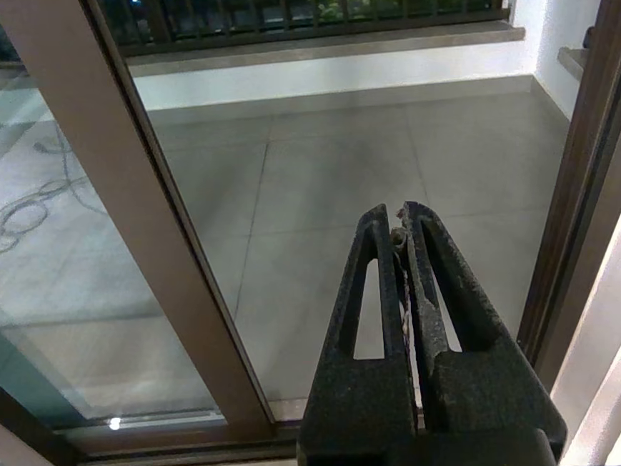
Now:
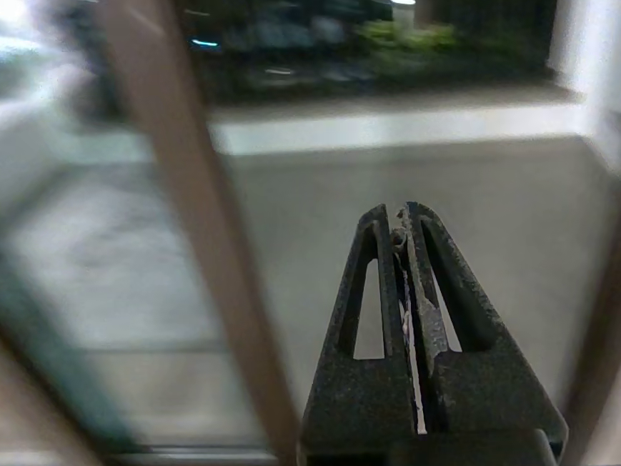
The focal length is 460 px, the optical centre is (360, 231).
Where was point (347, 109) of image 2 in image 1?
[290, 56]
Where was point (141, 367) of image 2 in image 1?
[73, 334]
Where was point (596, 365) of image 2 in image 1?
[560, 291]
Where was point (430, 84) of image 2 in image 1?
[376, 26]
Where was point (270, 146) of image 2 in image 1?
[208, 98]
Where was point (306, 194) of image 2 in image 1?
[251, 148]
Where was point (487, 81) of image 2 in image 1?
[435, 21]
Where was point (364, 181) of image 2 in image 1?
[312, 131]
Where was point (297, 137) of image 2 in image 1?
[237, 88]
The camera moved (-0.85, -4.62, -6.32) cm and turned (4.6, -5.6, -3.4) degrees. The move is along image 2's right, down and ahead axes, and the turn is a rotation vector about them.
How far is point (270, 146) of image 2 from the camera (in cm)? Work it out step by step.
In image 1: (208, 98)
Lens distortion: small
With the camera's turn undone = (208, 98) rotated by (-4.6, 5.6, 3.4) degrees = (266, 133)
Parallax in y = 133 − 146 = -13 px
Pixels from centre = 133 − 231 = -98 px
Depth = (focal length × move down − pixels from centre × move ahead) / parallax = (460 × (-4.62) − (-98) × (-6.32)) / (-13) = (-2125.2 − 619.36) / (-13) = -2744.56 / (-13) = 211.1 cm
